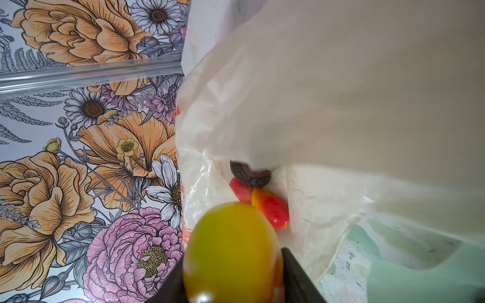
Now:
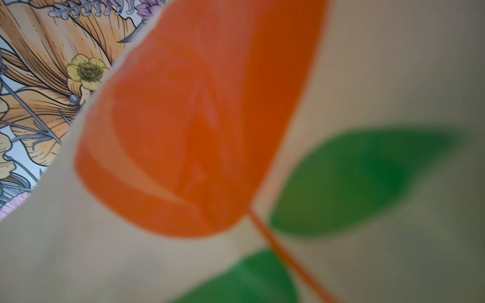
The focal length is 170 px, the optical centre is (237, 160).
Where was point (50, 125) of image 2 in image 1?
[111, 183]
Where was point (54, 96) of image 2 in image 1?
[111, 166]
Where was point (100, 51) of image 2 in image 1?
[131, 134]
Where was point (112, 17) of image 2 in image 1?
[133, 114]
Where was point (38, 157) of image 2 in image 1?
[107, 204]
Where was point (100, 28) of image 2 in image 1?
[128, 122]
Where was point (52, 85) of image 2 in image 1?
[110, 160]
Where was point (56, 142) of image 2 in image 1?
[115, 192]
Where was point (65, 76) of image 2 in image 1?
[115, 153]
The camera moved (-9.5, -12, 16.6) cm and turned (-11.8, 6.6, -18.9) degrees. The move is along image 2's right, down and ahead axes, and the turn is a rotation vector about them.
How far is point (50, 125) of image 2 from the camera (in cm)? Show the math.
Match in image 1: (111, 183)
Lens distortion: small
Corrected for the turn = (111, 183) rotated by (11.8, -6.6, 18.9) degrees = (80, 98)
Shift in x = 80 − 50 = 30 px
Pixels from centre = 80 − 237 = -157 px
Depth = (focal length × move right − pixels from centre × move ahead) / shift = (170 × (-9.5) − (-157) × 16.6) / 30 = (-1615 − (-2606.2)) / 30 = 991.2 / 30 = 33.0 cm
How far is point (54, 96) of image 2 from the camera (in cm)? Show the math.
Match in image 1: (111, 166)
Lens distortion: small
Corrected for the turn = (111, 166) rotated by (11.8, -6.6, 18.9) degrees = (83, 79)
Shift in x = 83 − 54 = 29 px
Pixels from centre = 83 − 237 = -154 px
Depth = (focal length × move right − pixels from centre × move ahead) / shift = (170 × (-9.5) − (-154) × 16.6) / 29 = (-1615 − (-2556.4)) / 29 = 941.4 / 29 = 32.5 cm
